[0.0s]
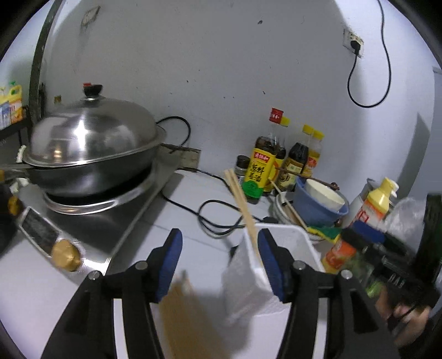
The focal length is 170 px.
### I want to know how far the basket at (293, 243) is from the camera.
It's roughly 9.4 inches from the lens.

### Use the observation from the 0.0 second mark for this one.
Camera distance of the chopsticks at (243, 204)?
8.2 inches from the camera.

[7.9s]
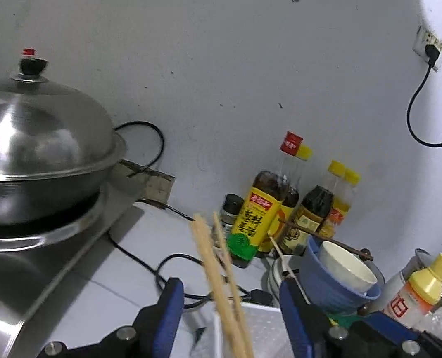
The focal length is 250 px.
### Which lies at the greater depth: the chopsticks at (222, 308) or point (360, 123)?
Point (360, 123) is farther.

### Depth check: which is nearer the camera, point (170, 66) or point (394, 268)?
Closer: point (170, 66)

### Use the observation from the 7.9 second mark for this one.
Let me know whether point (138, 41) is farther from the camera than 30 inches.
no

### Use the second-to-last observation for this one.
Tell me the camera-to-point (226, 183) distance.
The depth is 20.9 inches.

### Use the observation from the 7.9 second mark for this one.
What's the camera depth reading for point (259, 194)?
Around 16.6 inches.

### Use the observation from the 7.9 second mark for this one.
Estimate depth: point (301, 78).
Around 18.5 inches.

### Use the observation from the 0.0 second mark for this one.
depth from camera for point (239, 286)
Close to 7.5 inches.

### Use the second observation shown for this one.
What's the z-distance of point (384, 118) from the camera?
Roughly 18.6 inches.

